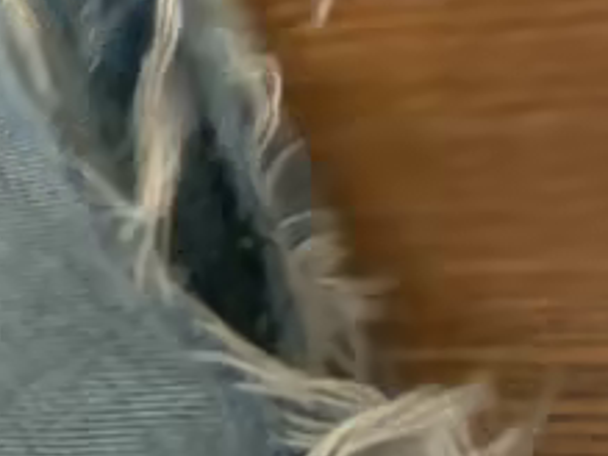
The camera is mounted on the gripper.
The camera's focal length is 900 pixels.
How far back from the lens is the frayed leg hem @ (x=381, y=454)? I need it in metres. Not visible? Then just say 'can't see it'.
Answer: 0.098
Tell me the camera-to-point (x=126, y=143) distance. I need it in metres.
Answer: 0.101
